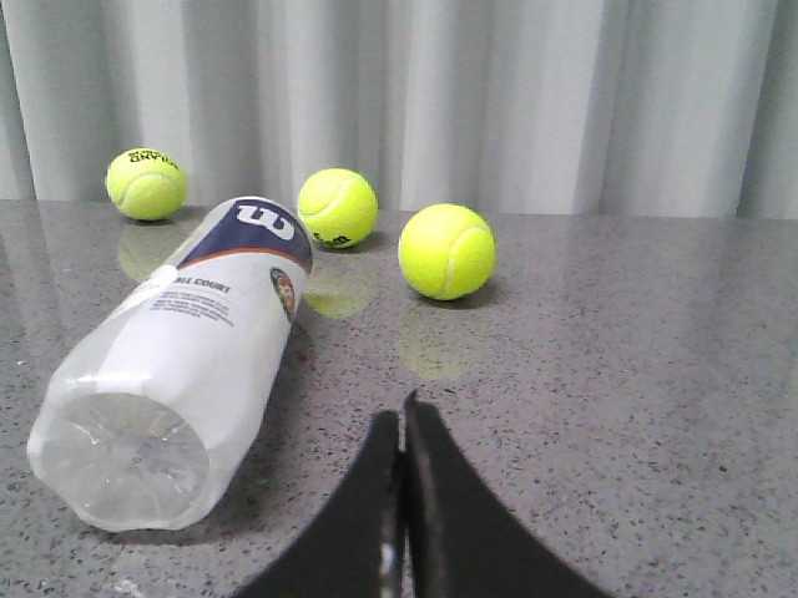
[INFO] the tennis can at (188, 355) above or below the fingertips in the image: Above
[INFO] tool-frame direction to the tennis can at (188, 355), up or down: Down
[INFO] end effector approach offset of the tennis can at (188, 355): 9.4 centimetres
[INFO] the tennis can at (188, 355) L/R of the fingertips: Left
